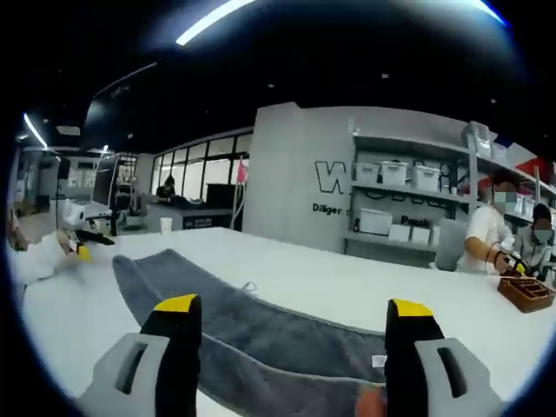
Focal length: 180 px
Prompt: The towel @ (260, 334) nearer to the lens than the surface at (235, 237)? Answer yes or no.
Response: yes

Prompt: How far apart, point to point, are the white label @ (379, 360) and the towel @ (260, 334)?
Response: 20.7 cm

Prompt: How far is the white label @ (379, 360) from me, looking through this camera?
Response: 20.2 cm

Prompt: Range to the surface at (356, 255)?
Response: 239.3 cm

Prompt: How far back from the lens is the surface at (314, 165)?
Response: 266.7 cm

Prompt: Depth to the surface at (287, 372), please.
Response: 18.7 cm

